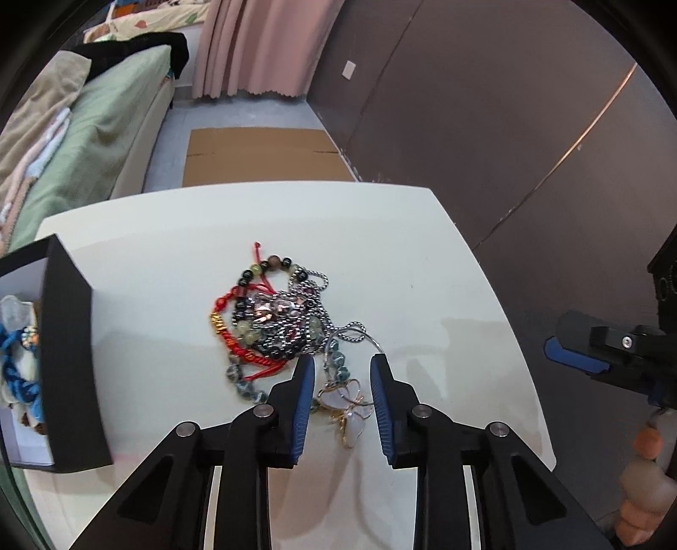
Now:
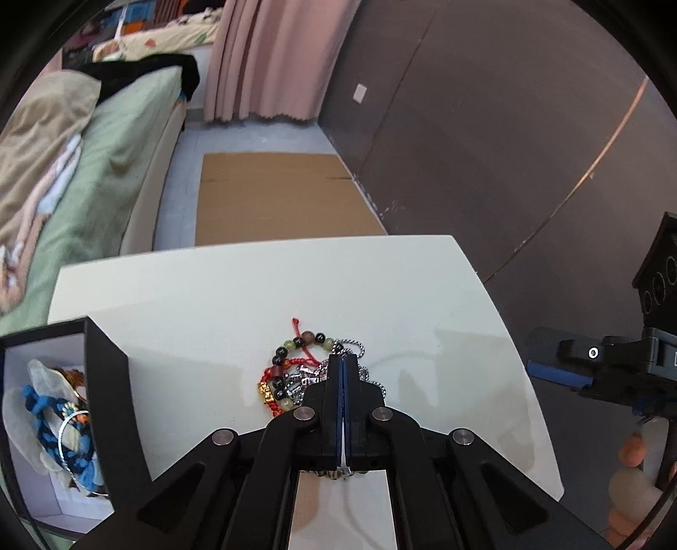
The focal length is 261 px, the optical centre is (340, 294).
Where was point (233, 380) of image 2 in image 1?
[192, 309]
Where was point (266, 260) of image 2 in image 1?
[237, 199]
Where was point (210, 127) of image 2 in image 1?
[199, 104]
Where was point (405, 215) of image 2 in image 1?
hidden
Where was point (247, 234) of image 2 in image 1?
hidden
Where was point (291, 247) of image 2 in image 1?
[263, 188]
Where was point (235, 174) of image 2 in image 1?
[221, 148]
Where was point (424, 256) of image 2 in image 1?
[401, 204]
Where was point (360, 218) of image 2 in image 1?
hidden
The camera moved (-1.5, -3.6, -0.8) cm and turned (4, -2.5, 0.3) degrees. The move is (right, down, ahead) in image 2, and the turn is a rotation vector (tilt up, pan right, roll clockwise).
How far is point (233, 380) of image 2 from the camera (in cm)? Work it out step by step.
In image 1: (192, 309)
Lens distortion: too large to triangulate
Depth by eye ~ 15.1 cm
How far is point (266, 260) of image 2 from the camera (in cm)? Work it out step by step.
In image 1: (237, 199)
Lens distortion: too large to triangulate
Depth by eye ~ 20.8 cm
